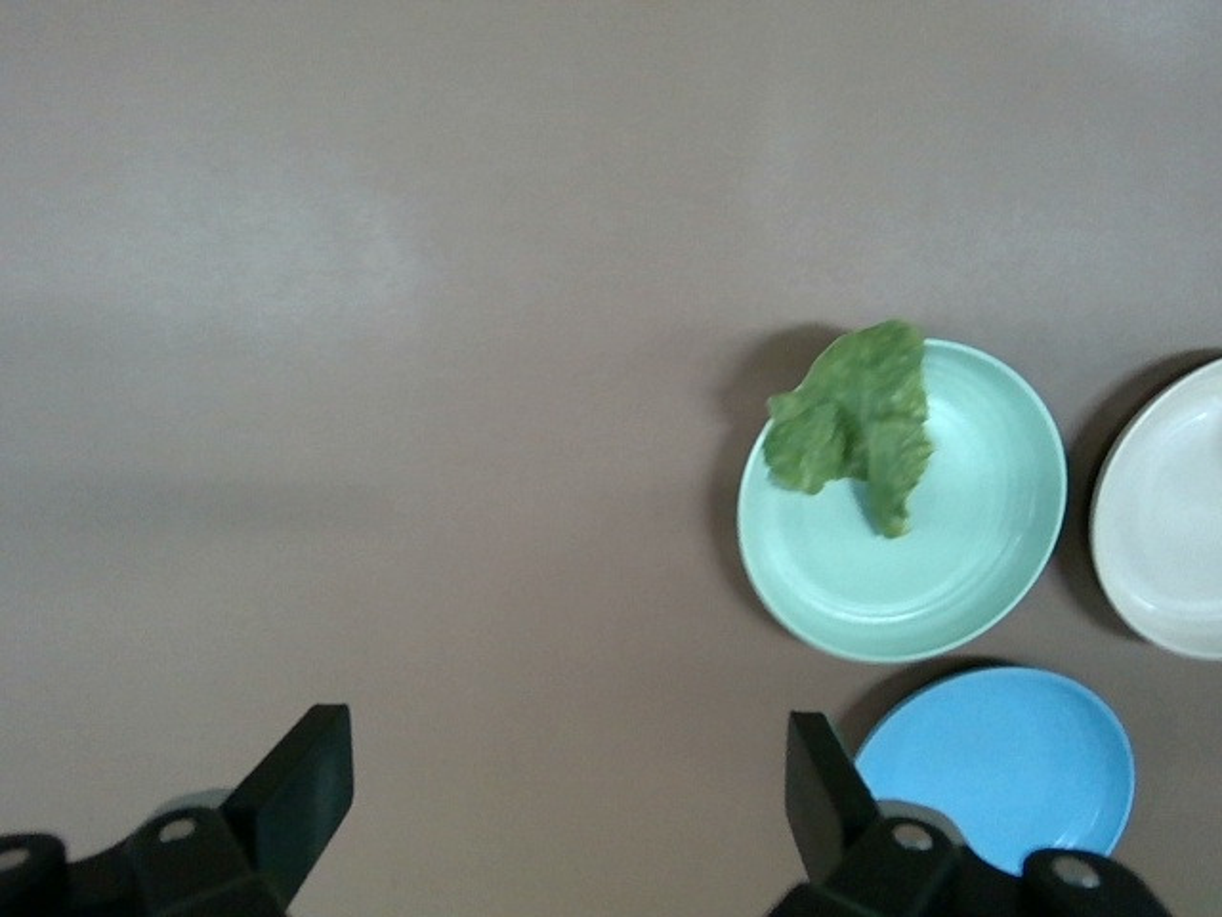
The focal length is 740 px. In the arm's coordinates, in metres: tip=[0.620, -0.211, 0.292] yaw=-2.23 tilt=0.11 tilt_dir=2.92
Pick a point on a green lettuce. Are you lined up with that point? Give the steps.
Green lettuce: at (854, 415)
Spot straight below the gripper: (576, 479)
Offset right in the image ≈ 0.160 m
Offset up in the image ≈ 0.038 m
Image right, in the arm's axes = (cos(yaw), sin(yaw)) = (cos(-2.23), sin(-2.23)) = (-0.612, -0.790)
Image up, in the arm's axes = (-sin(yaw), cos(yaw)) = (0.790, -0.612)
Move = offset right * image right + offset up * image up = 0.160 * (-0.612, -0.790) + 0.038 * (0.790, -0.612) = (-0.068, -0.150) m
New position = tip + move = (0.620, -0.211) + (-0.068, -0.150) = (0.552, -0.361) m
Distance to move = sqrt((-0.068)^2 + (-0.150)^2) = 0.165 m
Lined up (within 0.02 m)? 0.165 >= 0.02, so no
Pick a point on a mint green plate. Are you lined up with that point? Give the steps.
Mint green plate: at (867, 597)
Spot straight below the gripper: (576, 479)
Offset right in the image ≈ 0.180 m
Offset up in the image ≈ -0.079 m
Image right, in the arm's axes = (cos(yaw), sin(yaw)) = (cos(-2.23), sin(-2.23)) = (-0.612, -0.790)
Image up, in the arm's axes = (-sin(yaw), cos(yaw)) = (0.790, -0.612)
Move = offset right * image right + offset up * image up = 0.180 * (-0.612, -0.790) + (-0.079) * (0.790, -0.612) = (-0.173, -0.094) m
New position = tip + move = (0.620, -0.211) + (-0.173, -0.094) = (0.447, -0.305) m
Distance to move = sqrt((-0.173)^2 + (-0.094)^2) = 0.197 m
Lined up (within 0.02 m)? 0.197 >= 0.02, so no
